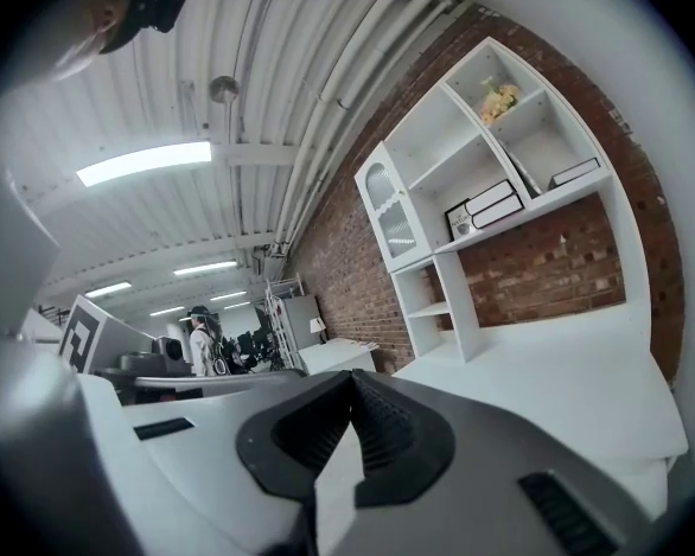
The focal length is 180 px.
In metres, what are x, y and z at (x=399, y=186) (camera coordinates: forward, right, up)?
(0.813, 0.250, 0.451)

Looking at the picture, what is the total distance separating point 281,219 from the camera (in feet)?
8.138

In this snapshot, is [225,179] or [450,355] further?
[225,179]

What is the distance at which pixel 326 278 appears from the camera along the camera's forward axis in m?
2.570

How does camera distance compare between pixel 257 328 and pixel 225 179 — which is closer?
pixel 225 179

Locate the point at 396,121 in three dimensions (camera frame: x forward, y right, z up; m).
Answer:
(1.073, 0.352, 1.172)

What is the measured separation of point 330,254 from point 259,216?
1560 mm

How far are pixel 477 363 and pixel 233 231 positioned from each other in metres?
3.646

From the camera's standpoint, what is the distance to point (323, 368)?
53.69 inches

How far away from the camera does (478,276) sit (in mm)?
846

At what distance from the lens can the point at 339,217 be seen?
1.995m

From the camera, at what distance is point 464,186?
0.755 m

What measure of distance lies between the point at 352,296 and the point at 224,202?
7.313 ft

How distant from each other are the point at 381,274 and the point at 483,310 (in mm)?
887

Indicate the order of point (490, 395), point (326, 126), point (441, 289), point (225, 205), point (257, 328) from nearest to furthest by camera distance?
1. point (490, 395)
2. point (441, 289)
3. point (326, 126)
4. point (225, 205)
5. point (257, 328)

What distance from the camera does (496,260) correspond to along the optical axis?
749 millimetres

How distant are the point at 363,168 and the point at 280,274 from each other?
14.709 feet

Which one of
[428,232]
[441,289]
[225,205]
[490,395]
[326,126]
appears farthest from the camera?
[225,205]

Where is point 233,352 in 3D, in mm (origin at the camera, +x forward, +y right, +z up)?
(1833, -1359, -869)

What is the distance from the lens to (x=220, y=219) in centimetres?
251.8

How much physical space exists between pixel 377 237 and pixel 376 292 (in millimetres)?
749

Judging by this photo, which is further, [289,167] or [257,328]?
[257,328]

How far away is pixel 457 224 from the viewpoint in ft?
2.668
